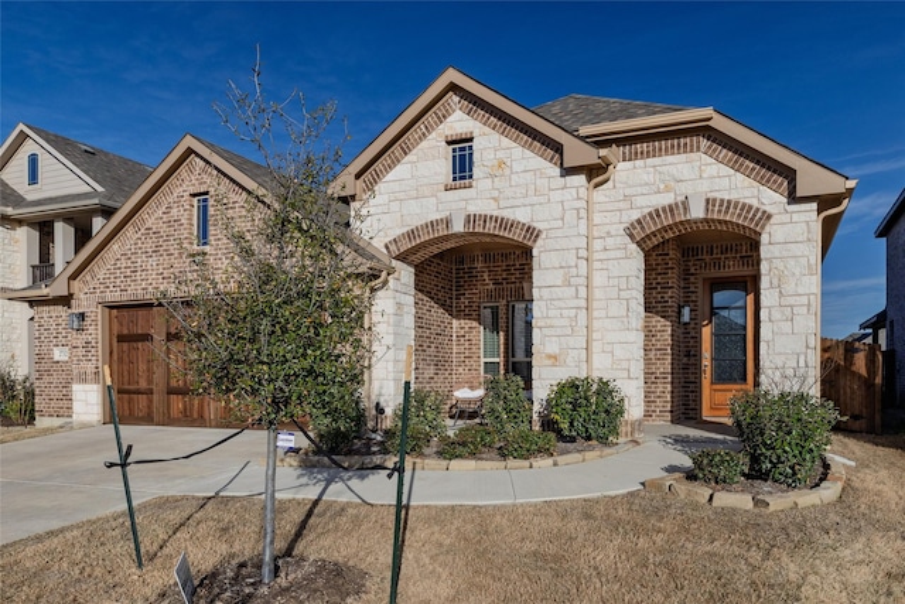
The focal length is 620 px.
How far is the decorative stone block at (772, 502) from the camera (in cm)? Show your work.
Edges: (755, 504), (794, 500)
Actual span ≈ 36.5 cm
Span in the image = √((794 - 755)² + (504 - 500)²) = 39 px
Depth = focal length · actual span / span in the image = 620 · 36.5 / 39 = 580.3 cm
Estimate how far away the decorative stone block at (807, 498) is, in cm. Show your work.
Edges: (794, 500), (820, 495)
Actual span ≈ 25.4 cm
Span in the image = √((820 - 794)² + (500 - 495)²) = 26 px
Depth = focal length · actual span / span in the image = 620 · 25.4 / 26 = 605.7 cm
